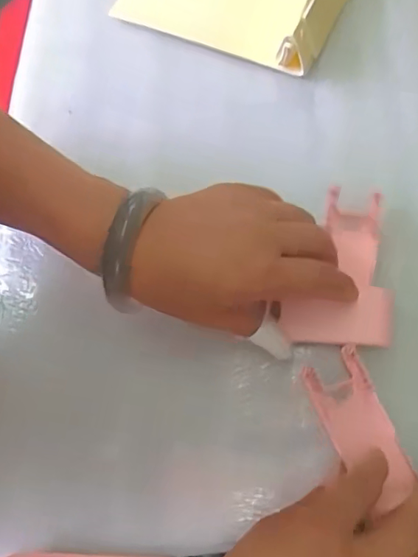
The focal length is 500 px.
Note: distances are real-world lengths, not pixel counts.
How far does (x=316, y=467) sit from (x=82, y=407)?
16.7 centimetres

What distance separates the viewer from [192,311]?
287 mm

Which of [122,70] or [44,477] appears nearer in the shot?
[44,477]

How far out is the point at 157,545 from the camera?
298 mm

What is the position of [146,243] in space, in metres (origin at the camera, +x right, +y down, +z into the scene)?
(-0.032, -0.017, 0.276)

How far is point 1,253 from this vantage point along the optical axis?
387mm

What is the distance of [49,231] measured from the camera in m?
0.297

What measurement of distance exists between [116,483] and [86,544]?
0.129ft

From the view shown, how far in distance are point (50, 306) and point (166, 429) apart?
0.408 ft

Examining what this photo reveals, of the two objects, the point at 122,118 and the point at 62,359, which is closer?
the point at 62,359

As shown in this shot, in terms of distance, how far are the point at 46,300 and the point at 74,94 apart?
0.169 m

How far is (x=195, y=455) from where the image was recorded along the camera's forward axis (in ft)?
1.079

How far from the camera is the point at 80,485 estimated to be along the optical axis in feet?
1.086

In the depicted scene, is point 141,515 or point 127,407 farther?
point 127,407

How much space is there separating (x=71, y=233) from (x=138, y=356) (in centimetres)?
11.5

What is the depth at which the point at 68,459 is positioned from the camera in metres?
0.343

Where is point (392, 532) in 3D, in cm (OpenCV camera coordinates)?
(9.1, 12.6, 23.2)

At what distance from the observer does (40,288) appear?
0.383 m

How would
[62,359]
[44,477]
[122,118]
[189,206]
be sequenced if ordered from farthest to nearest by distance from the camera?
[122,118] > [62,359] > [44,477] > [189,206]

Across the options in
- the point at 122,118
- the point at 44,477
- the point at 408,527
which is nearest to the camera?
the point at 408,527

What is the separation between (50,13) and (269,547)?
46.1 centimetres

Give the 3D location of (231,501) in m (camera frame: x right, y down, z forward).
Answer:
(0.015, 0.141, 0.308)

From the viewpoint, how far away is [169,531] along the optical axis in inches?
11.93
